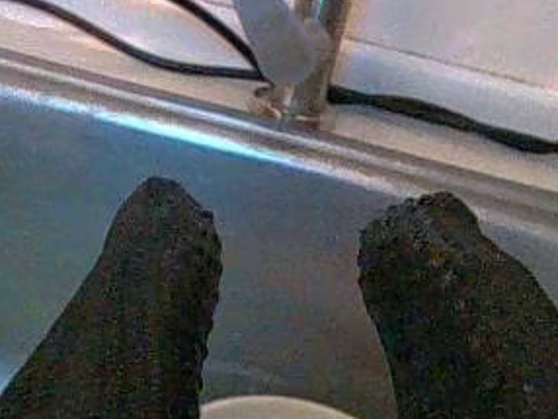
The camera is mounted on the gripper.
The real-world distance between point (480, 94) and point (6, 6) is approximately 261 mm.
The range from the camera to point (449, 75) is 420 mm.
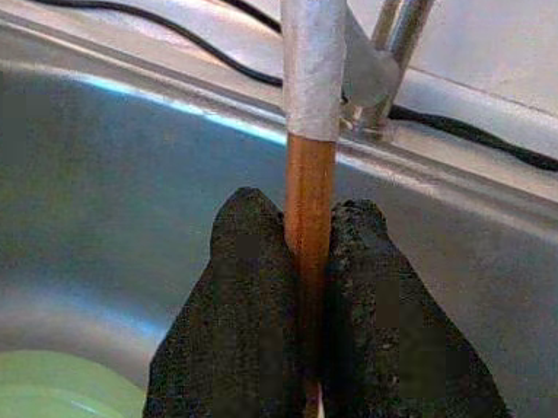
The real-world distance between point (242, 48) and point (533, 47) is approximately 189 mm.
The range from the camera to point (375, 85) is 312 mm.
